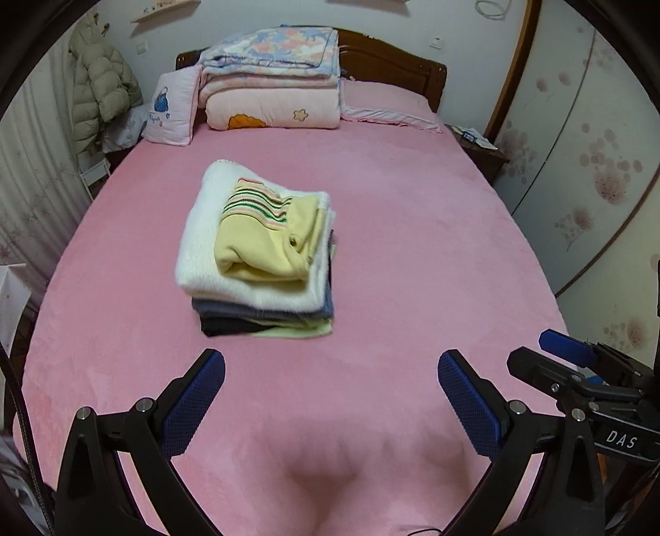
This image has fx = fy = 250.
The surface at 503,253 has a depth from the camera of 691 millimetres.
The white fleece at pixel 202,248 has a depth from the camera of 368 millimetres.
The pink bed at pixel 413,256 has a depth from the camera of 638 millimetres.
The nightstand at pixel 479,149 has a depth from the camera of 1312 millimetres.
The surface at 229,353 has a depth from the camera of 448 millimetres.
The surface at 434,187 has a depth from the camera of 846 millimetres.
